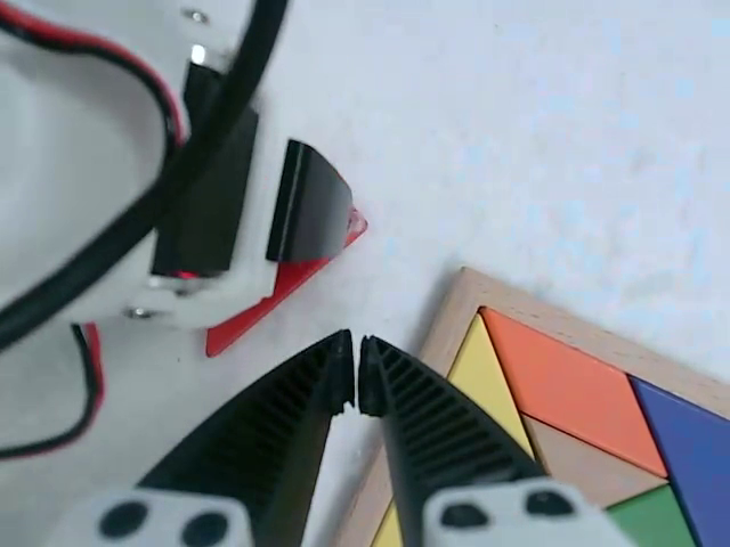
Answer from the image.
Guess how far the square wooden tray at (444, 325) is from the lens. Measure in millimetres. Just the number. 172
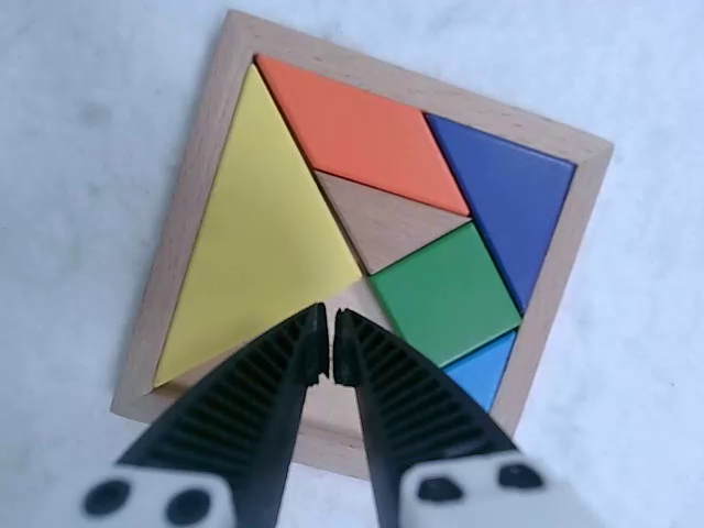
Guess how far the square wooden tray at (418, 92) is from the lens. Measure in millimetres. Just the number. 152
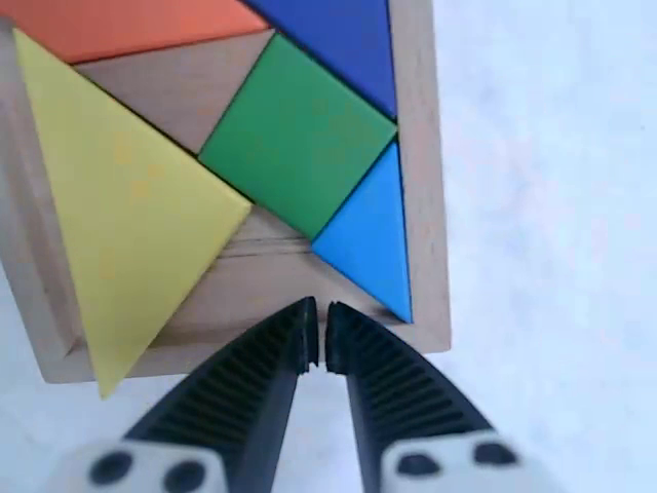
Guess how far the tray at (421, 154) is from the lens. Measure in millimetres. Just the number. 114
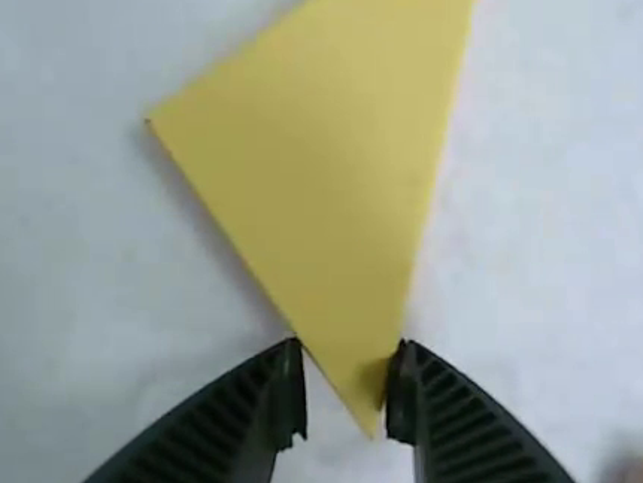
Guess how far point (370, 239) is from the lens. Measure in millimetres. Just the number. 125
